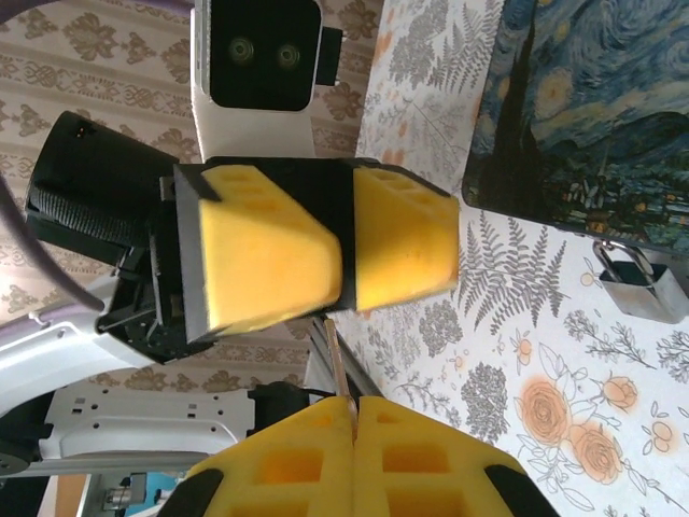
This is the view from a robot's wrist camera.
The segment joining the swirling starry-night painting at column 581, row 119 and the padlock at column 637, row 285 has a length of 0.08 m.
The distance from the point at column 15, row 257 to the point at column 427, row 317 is 0.60 m.
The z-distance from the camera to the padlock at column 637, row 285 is 0.19 m.
